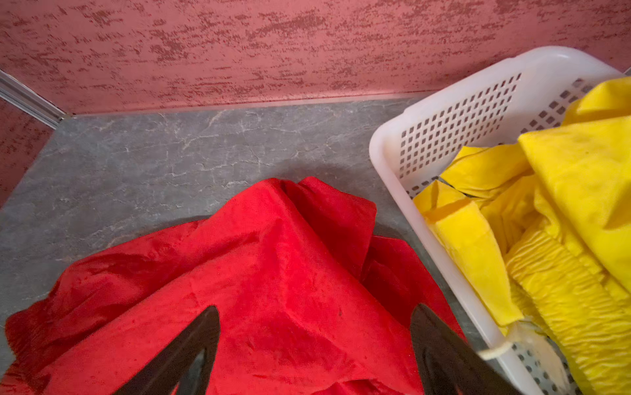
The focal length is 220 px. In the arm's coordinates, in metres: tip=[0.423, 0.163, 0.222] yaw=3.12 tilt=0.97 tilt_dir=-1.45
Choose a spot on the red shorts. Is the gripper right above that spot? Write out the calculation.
Red shorts: pixel (255, 291)
Going straight down, the gripper lands at: (336, 318)
Error right in the picture: about -0.089 m
Error up in the picture: about 0.025 m
Picture right, in the arm's axes = (cos(yaw), sin(yaw)) = (cos(3.12), sin(3.12)) = (-1.000, 0.022)
Picture up, in the arm's axes = (-sin(yaw), cos(yaw)) = (-0.022, -1.000)
Move = error right * picture right + error up * picture up = -0.089 * (-1.000, 0.022) + 0.025 * (-0.022, -1.000) = (0.088, -0.027) m
Goal = tip + move = (0.423, 0.163) + (0.088, -0.027) = (0.511, 0.136) m
Distance to move = sqrt(0.088^2 + (-0.027)^2) = 0.092 m
Lined up (within 0.02 m)? 0.092 >= 0.02, so no
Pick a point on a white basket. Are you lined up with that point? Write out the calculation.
White basket: pixel (444, 112)
Going straight down, the gripper lands at: (336, 318)
Error right in the picture: about 0.140 m
Error up in the picture: about 0.201 m
Picture right, in the arm's axes = (cos(yaw), sin(yaw)) = (cos(3.12), sin(3.12)) = (-1.000, 0.022)
Picture up, in the arm's axes = (-sin(yaw), cos(yaw)) = (-0.022, -1.000)
Move = error right * picture right + error up * picture up = 0.140 * (-1.000, 0.022) + 0.201 * (-0.022, -1.000) = (-0.144, -0.198) m
Goal = tip + move = (0.423, 0.163) + (-0.144, -0.198) = (0.279, -0.035) m
Distance to move = sqrt((-0.144)^2 + (-0.198)^2) = 0.245 m
Lined up (within 0.02 m)? 0.245 >= 0.02, so no
